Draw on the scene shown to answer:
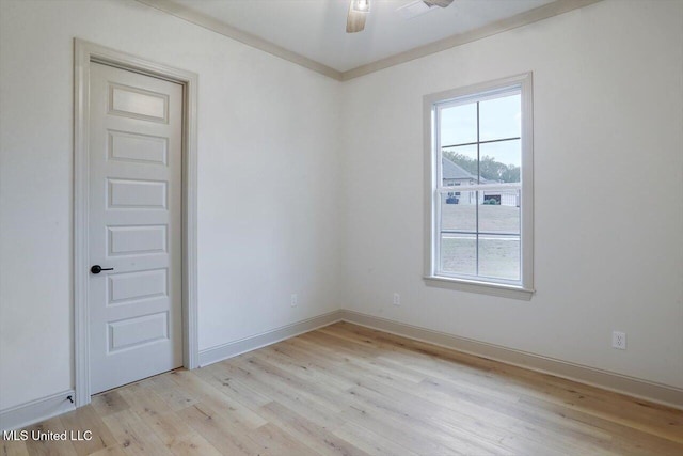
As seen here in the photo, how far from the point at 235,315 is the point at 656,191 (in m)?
3.38

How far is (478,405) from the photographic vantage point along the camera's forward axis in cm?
250

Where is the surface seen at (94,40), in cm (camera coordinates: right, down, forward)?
(-166, -126, 252)

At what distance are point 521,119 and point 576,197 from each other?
78 cm

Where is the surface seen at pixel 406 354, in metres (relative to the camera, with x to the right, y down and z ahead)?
(0.59, 1.15, 3.41)

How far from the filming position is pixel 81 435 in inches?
85.7

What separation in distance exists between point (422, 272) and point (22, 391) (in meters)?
3.16

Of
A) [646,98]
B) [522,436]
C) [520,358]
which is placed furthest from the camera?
[520,358]

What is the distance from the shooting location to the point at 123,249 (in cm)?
274

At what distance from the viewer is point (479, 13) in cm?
305

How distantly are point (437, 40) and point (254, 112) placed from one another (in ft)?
6.05

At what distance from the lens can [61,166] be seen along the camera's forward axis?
2.40m

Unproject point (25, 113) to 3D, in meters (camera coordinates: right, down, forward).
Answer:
(-1.90, -0.69, 2.25)

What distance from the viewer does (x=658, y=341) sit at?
255 cm

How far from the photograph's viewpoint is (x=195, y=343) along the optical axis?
3.10 metres

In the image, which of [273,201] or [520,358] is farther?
[273,201]

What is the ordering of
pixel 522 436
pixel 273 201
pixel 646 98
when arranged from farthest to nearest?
pixel 273 201 → pixel 646 98 → pixel 522 436

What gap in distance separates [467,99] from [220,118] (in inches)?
88.5

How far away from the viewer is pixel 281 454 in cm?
201

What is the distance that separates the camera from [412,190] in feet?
12.5

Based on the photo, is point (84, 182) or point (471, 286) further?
point (471, 286)

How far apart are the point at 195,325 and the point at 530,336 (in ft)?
9.07

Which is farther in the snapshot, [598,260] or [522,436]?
[598,260]
